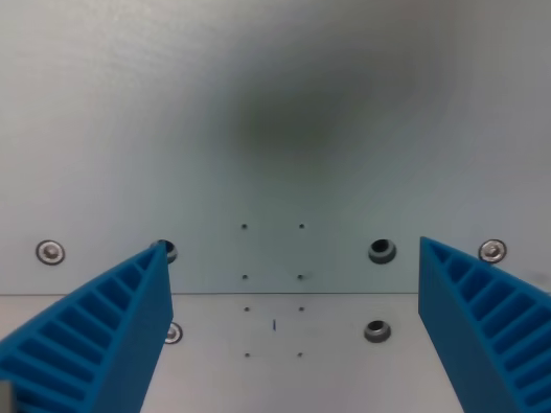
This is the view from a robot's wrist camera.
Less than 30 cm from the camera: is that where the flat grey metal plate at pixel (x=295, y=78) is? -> No.
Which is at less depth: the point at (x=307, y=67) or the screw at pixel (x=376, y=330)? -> point at (x=307, y=67)
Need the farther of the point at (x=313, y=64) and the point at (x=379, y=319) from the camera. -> point at (x=379, y=319)
